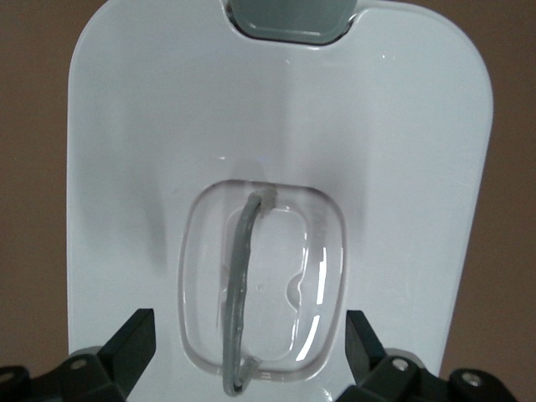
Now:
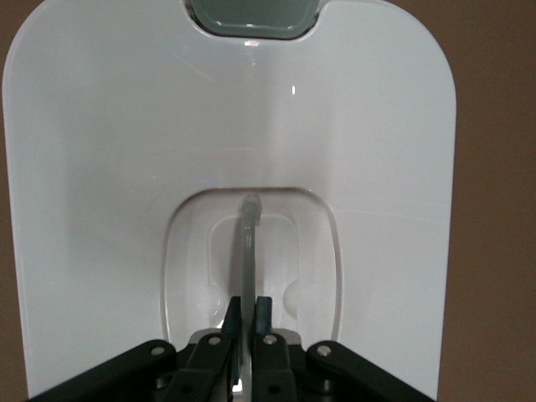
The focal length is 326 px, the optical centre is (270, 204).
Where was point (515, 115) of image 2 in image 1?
out of view
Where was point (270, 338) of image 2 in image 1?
on the gripper
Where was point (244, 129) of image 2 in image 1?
[259, 127]
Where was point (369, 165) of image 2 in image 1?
[406, 163]
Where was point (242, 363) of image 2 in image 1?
moved
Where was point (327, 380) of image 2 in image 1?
on the gripper
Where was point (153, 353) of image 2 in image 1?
on the gripper
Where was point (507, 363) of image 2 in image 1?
out of view
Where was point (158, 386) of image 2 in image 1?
on the gripper
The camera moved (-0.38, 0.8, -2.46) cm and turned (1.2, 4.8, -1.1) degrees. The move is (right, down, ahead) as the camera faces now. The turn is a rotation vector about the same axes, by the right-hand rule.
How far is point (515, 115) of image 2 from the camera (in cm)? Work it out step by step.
In image 1: out of view, so can't triangulate
Depth by eye ~ 36.5 cm
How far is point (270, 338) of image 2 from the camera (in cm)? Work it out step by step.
In image 1: it moves with the camera, so can't triangulate
Depth by eye ~ 11.8 cm
